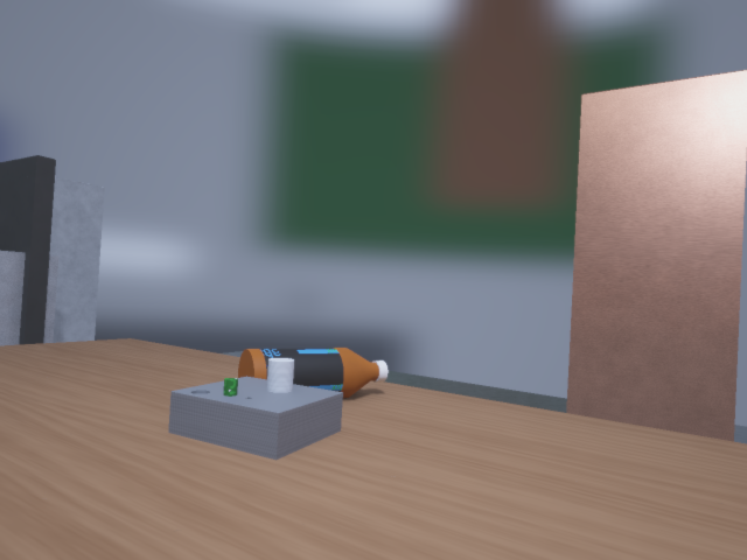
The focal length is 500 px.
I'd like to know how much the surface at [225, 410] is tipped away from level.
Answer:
90°
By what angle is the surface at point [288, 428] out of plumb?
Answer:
0°
